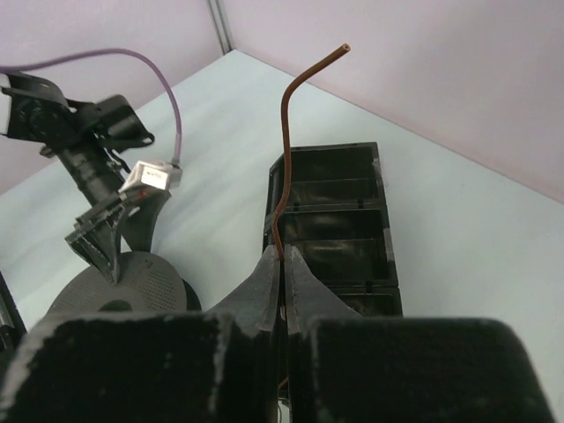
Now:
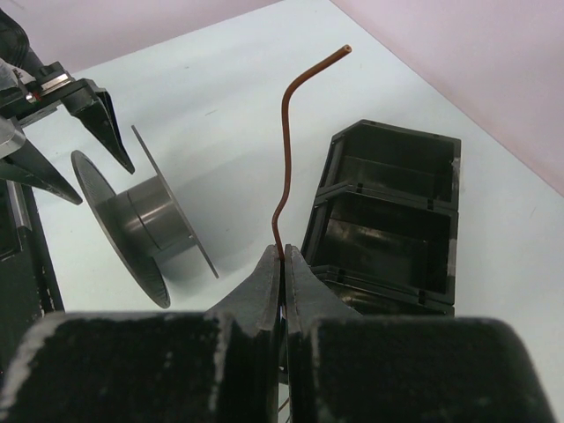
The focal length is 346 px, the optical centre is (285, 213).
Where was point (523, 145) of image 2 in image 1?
[438, 132]
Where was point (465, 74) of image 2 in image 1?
[371, 86]
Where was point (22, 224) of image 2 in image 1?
[0, 323]
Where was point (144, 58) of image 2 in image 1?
hidden
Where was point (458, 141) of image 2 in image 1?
[374, 144]
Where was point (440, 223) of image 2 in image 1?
[372, 218]
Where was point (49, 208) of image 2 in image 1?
[25, 302]
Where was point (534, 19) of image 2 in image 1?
[403, 31]
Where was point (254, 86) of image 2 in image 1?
[194, 144]
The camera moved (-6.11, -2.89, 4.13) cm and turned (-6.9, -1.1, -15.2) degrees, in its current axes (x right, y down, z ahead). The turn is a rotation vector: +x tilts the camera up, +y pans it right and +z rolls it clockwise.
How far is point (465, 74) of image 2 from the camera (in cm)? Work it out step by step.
In image 1: (371, 86)
Lens distortion: small
With the camera's turn undone = (371, 86) rotated by (6.9, 1.1, 15.2) degrees = (420, 66)
Disparity in x = 420 - 465 = -45 px
Pixels from centre = 420 - 285 = 135 px
Depth = (focal length * move right - pixels from centre * move ahead) / disparity = (346 * (-6.11) - 135 * 4.13) / (-45) = (-2114.06 - 557.55) / (-45) = -2671.61 / (-45) = 59.4 cm
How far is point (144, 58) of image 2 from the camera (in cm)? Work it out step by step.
In image 1: hidden, so can't triangulate
Depth by eye: about 69.8 cm
